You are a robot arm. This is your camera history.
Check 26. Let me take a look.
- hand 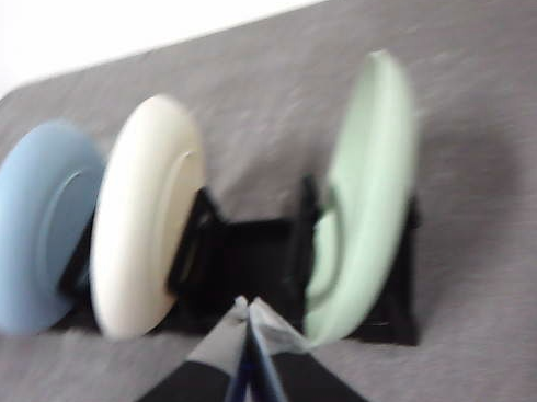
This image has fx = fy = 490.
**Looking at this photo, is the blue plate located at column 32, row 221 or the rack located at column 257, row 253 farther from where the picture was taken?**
The rack, by depth.

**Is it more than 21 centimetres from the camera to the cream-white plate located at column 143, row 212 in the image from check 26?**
yes

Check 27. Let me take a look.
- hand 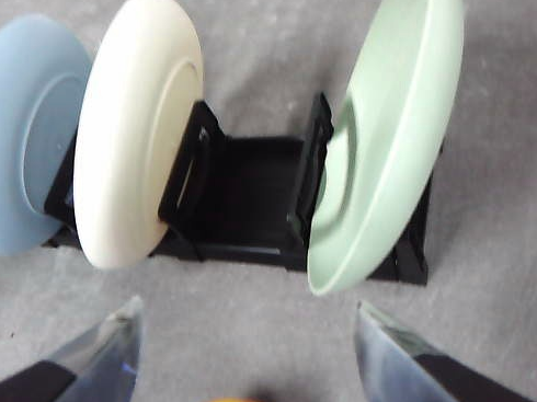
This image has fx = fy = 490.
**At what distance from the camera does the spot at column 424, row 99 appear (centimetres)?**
Roughly 20.0 centimetres.

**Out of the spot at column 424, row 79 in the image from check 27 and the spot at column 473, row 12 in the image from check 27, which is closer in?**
The spot at column 424, row 79 in the image from check 27.

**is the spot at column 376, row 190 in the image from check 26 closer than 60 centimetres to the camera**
yes

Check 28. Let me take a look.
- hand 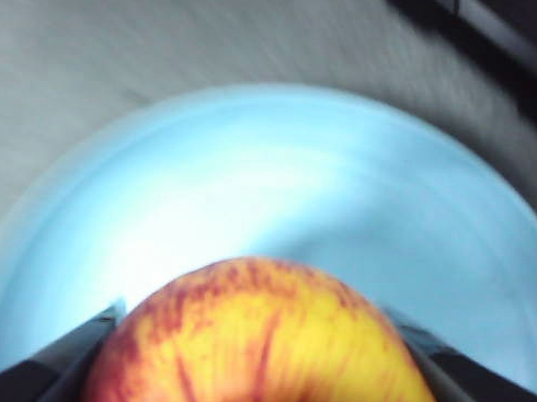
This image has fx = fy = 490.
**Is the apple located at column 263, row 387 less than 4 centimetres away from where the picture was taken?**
no

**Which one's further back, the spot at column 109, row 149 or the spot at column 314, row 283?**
I'd go with the spot at column 109, row 149.

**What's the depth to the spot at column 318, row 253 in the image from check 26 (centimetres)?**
Approximately 41.5 centimetres.

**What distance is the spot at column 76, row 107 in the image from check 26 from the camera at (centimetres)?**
About 83.5 centimetres.

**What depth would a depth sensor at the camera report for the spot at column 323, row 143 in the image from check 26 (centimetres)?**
I'd estimate 53.4 centimetres.

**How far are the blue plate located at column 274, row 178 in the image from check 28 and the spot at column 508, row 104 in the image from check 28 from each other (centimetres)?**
Best guess: 8.8 centimetres.

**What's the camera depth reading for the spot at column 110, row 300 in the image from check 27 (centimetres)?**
42.7 centimetres, roughly.

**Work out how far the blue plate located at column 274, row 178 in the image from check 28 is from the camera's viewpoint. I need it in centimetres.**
Approximately 18.1 centimetres.

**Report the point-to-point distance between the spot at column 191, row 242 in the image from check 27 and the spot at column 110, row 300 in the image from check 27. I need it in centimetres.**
Roughly 10.1 centimetres.

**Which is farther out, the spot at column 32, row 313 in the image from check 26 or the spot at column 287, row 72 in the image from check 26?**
It's the spot at column 287, row 72 in the image from check 26.

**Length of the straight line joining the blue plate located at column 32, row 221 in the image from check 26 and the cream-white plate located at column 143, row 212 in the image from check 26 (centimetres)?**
I get 13.0 centimetres.

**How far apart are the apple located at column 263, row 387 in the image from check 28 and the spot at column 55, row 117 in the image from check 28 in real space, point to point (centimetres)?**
Just about 16.0 centimetres.

